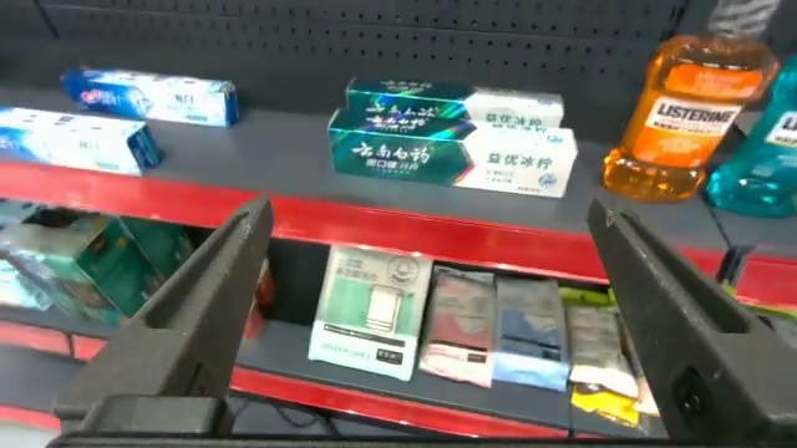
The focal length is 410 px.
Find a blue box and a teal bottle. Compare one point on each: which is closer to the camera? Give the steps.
Blue box: pixel (529, 360), depth ≈ 65.2 cm
Teal bottle: pixel (751, 188), depth ≈ 32.5 cm
Compare the depths: 32.5 < 65.2
Closer to the camera: teal bottle
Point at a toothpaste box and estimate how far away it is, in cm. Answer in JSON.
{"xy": [126, 93], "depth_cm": 46.0}
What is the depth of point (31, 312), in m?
0.78
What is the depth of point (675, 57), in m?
0.28
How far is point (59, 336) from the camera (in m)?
0.77
